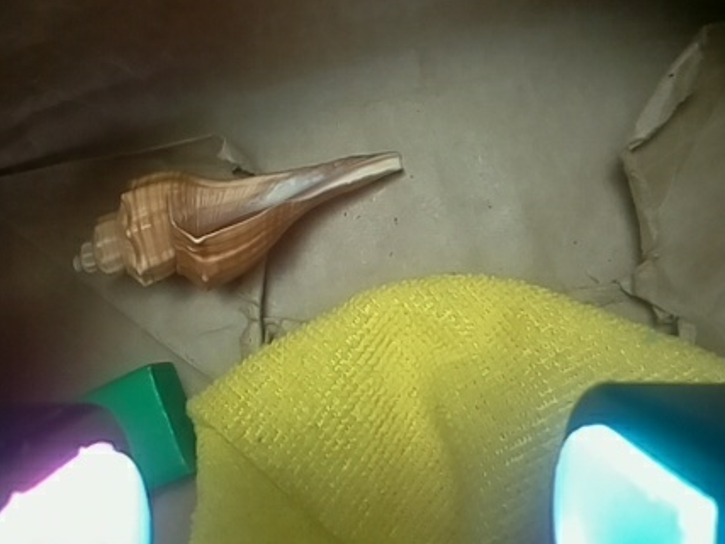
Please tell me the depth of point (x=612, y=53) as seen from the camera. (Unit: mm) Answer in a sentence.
The depth of point (x=612, y=53) is 151 mm.

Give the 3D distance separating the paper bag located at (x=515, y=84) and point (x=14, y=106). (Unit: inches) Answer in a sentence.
The distance from the paper bag located at (x=515, y=84) to point (x=14, y=106) is 5.4 in.

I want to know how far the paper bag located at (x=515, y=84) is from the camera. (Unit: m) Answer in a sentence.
Measured from the camera, the paper bag located at (x=515, y=84) is 0.152 m away.

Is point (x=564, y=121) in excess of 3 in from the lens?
Yes

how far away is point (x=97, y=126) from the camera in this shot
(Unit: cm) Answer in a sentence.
Along the camera's viewing axis, point (x=97, y=126) is 15.3 cm out.

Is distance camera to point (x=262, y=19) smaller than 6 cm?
No

